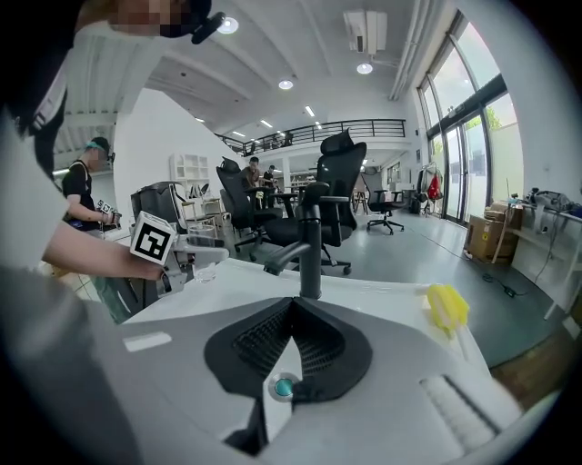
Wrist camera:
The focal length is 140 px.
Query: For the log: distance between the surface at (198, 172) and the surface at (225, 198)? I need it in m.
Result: 1.92
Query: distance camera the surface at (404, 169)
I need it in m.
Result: 4.28
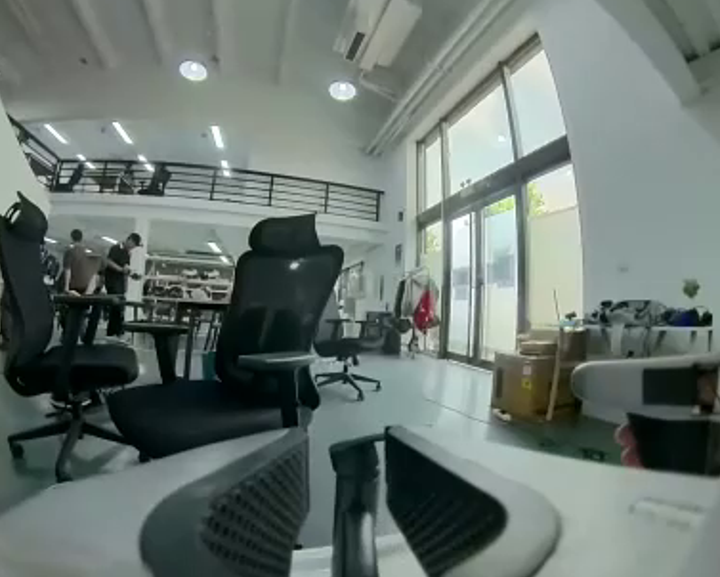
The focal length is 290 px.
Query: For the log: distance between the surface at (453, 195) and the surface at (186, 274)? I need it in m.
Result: 5.30
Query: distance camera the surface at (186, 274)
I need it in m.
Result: 5.33
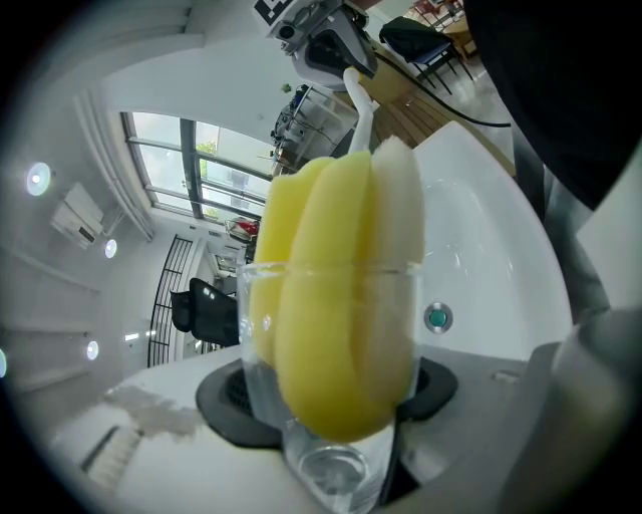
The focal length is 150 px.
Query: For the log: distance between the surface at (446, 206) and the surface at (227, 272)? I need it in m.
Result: 7.19
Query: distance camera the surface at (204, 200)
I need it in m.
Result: 3.30
